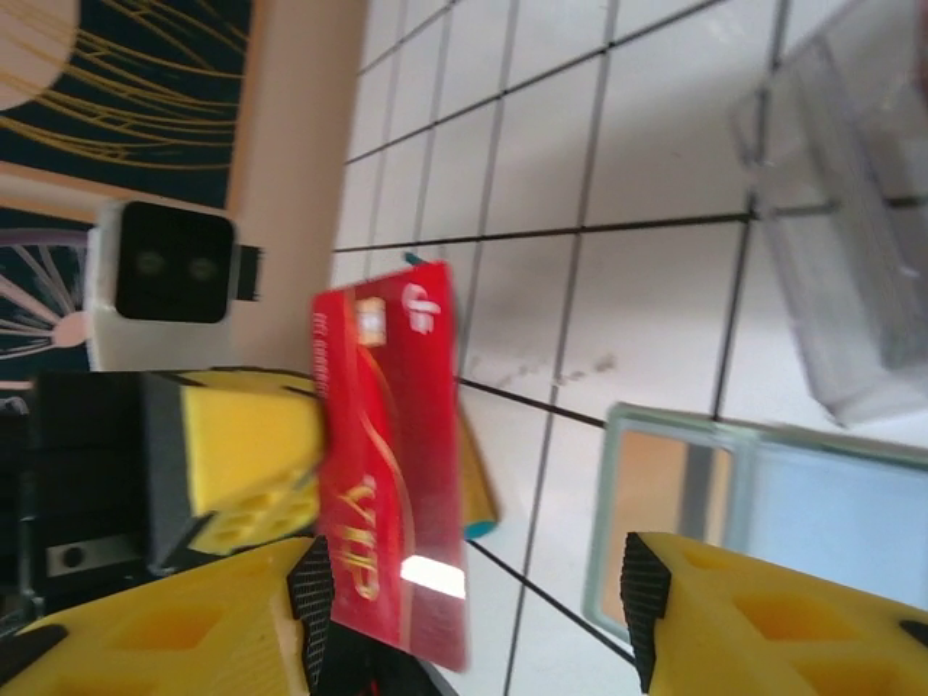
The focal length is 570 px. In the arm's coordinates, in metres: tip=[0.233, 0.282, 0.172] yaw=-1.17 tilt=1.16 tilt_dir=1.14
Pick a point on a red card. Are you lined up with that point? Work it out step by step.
Red card: at (384, 329)
Going straight down, the gripper lands at: (901, 533)
Error right in the picture ≈ -0.033 m
Error up in the picture ≈ 0.050 m
Picture right, in the arm's axes = (cos(yaw), sin(yaw)) = (cos(-1.17), sin(-1.17)) = (0.390, -0.921)
Picture up, in the arm's axes = (-sin(yaw), cos(yaw)) = (0.921, 0.390)
Move = error right * picture right + error up * picture up = -0.033 * (0.390, -0.921) + 0.050 * (0.921, 0.390) = (0.033, 0.050) m
New position = tip + move = (0.233, 0.282) + (0.033, 0.050) = (0.266, 0.332) m
Distance to move = sqrt(0.033^2 + 0.050^2) = 0.060 m
Lined up (within 0.02 m)? 0.060 >= 0.02, so no
